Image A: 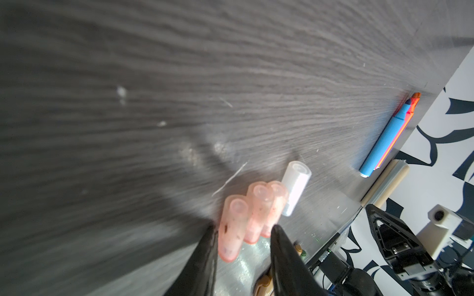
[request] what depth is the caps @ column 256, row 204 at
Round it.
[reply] From the viewpoint of this photo, the caps @ column 256, row 204 are 9 centimeters away.
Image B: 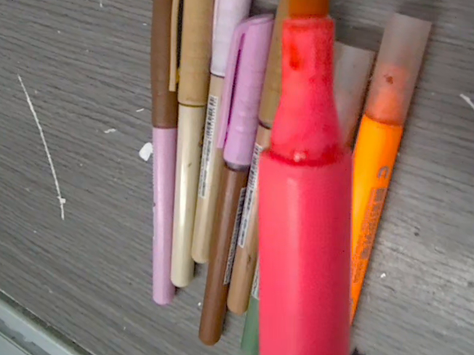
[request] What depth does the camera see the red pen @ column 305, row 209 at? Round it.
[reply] In camera coordinates, the red pen @ column 305, row 209 has a depth of 7 centimeters.
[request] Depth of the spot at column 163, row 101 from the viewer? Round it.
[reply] The z-distance from the camera to the spot at column 163, row 101 is 22 centimeters.
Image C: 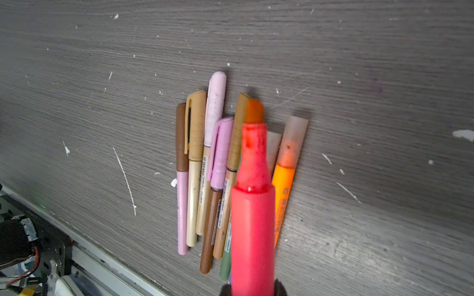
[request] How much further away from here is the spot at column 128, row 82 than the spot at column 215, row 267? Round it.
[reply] The extra depth of the spot at column 128, row 82 over the spot at column 215, row 267 is 4 centimeters.
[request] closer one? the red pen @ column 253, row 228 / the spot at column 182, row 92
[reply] Checking the red pen @ column 253, row 228 against the spot at column 182, row 92, the one with less depth is the red pen @ column 253, row 228.
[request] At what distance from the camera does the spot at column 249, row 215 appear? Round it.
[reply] Measured from the camera, the spot at column 249, row 215 is 7 centimeters away.
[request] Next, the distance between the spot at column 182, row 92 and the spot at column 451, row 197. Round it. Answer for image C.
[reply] The real-world distance between the spot at column 182, row 92 and the spot at column 451, row 197 is approximately 22 centimeters.
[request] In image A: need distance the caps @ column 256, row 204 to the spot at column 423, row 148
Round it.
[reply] The distance separating the caps @ column 256, row 204 and the spot at column 423, row 148 is roughly 73 centimeters.
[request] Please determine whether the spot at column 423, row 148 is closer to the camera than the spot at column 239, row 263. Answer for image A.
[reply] no
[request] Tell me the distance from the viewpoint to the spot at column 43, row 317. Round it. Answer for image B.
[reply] The range from the camera to the spot at column 43, row 317 is 31 centimeters.
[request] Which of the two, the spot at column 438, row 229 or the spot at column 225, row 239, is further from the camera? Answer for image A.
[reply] Of the spot at column 438, row 229 and the spot at column 225, row 239, the one with the larger depth is the spot at column 438, row 229.
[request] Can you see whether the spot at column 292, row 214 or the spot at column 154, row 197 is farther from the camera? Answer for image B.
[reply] Of the two, the spot at column 292, row 214 and the spot at column 154, row 197, the farther is the spot at column 154, row 197.
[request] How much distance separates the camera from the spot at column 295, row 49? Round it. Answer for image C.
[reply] The image puts the spot at column 295, row 49 at a depth of 17 centimeters.
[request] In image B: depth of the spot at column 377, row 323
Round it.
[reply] Relative to the camera, the spot at column 377, row 323 sits at a depth of 20 centimeters.
